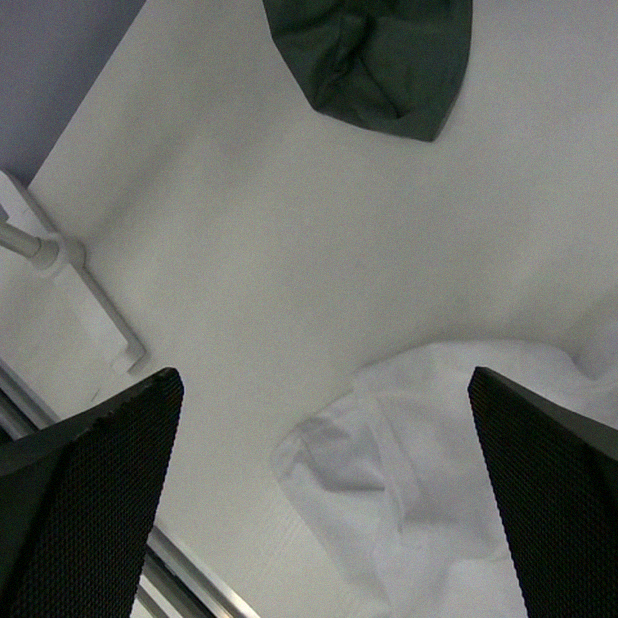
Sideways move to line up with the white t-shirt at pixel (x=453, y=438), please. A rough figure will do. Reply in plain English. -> Should be 0.09 m to the right.
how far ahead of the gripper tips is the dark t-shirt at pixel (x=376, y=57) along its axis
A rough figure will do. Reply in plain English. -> I'd say 0.41 m.
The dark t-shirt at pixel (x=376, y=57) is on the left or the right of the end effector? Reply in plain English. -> Should be right.
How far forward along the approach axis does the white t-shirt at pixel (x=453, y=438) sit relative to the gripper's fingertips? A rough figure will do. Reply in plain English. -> Around 0.08 m to go.
